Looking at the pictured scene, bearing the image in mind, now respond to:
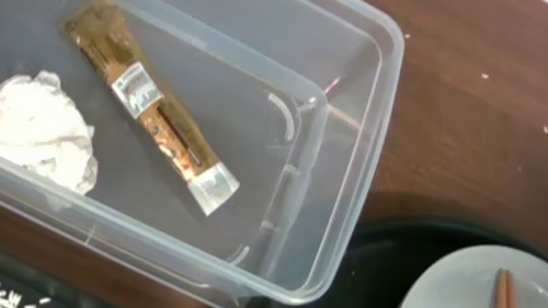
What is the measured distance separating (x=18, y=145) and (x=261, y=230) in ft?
0.558

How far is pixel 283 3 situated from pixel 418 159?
17.9cm

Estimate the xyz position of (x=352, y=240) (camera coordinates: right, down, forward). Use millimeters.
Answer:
(55, 63, 361)

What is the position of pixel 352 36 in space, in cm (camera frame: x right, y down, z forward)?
(4.8, -7.3, 32.9)

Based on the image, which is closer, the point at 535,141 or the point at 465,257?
the point at 465,257

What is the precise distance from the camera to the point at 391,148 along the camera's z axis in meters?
0.419

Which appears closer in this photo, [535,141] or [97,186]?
[97,186]

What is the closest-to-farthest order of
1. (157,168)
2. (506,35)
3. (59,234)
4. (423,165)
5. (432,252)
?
(59,234), (157,168), (432,252), (423,165), (506,35)

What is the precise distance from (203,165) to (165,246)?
0.100 metres

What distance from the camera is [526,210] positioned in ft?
1.454

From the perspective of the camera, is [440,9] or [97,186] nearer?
[97,186]

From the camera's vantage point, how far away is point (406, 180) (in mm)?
413

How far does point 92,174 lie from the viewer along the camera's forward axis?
0.965 feet

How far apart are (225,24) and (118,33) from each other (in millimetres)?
81

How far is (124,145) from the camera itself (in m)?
0.331

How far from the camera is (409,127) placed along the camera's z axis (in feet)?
1.421

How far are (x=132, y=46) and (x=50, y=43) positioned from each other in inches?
2.60

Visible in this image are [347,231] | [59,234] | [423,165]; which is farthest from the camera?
[423,165]

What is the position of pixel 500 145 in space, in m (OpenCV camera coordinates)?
(0.192, -0.006, 0.460)

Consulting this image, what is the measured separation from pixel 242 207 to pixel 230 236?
23mm

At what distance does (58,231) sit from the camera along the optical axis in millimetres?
296

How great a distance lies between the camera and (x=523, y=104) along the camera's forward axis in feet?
1.597

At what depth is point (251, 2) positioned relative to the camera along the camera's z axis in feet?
1.103
